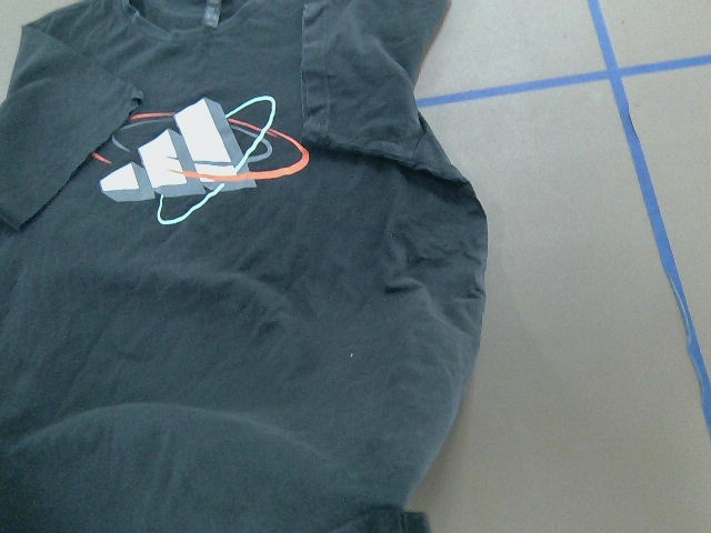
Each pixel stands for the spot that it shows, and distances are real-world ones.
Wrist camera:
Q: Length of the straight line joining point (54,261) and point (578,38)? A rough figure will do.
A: About 55 centimetres
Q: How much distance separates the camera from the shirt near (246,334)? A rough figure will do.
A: About 44 centimetres
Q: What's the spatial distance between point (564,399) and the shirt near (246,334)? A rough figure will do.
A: About 26 centimetres
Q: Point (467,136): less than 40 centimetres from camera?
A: No
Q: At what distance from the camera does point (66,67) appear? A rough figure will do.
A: About 59 centimetres
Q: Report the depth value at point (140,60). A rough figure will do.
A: About 57 centimetres
